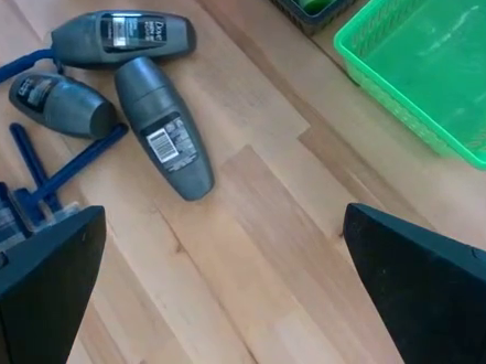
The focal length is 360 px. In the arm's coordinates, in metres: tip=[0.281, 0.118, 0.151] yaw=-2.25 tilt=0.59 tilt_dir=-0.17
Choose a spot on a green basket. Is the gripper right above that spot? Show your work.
Green basket: at (445, 45)
Spot straight below the gripper: (282, 221)
Error right in the image ≈ 0.115 m
Error up in the image ≈ 0.123 m
Image right, in the arm's axes = (cos(yaw), sin(yaw)) = (cos(-2.25), sin(-2.25)) = (-0.628, -0.778)
Image up, in the arm's axes = (-sin(yaw), cos(yaw)) = (0.778, -0.628)
Move = error right * image right + error up * image up = 0.115 * (-0.628, -0.778) + 0.123 * (0.778, -0.628) = (0.023, -0.167) m
Target = tip + move = (0.281, 0.118) + (0.023, -0.167) = (0.304, -0.049) m
Length of the move = sqrt(0.023^2 + (-0.167)^2) = 0.169 m
Lined up (within 0.02 m)? 0.169 >= 0.02, so no
